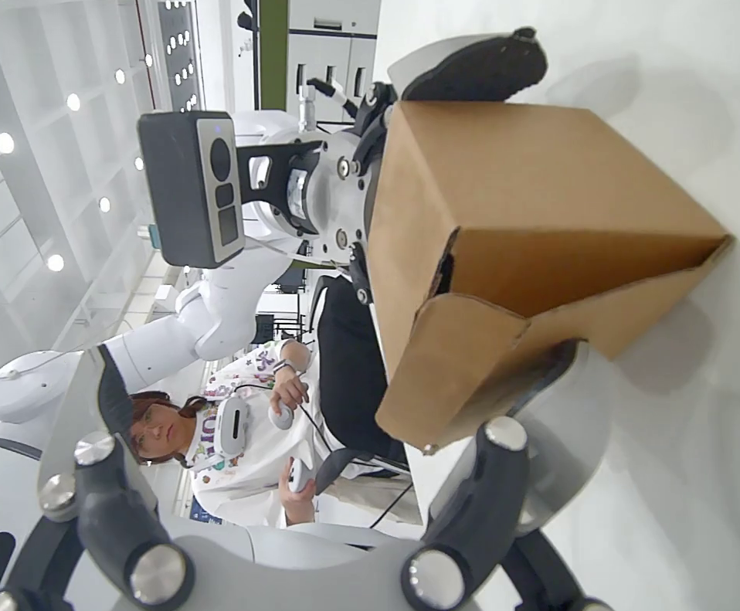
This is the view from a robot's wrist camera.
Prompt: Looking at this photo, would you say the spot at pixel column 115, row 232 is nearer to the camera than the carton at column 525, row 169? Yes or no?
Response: No

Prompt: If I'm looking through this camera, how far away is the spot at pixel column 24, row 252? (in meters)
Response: Approximately 4.014 meters

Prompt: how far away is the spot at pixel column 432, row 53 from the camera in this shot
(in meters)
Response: Approximately 0.136 meters

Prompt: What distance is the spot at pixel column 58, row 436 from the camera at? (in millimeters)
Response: Approximately 76 millimeters

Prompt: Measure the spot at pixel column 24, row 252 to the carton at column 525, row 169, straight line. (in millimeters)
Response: Approximately 5973 millimeters

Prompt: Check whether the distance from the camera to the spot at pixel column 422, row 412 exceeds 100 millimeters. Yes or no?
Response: Yes

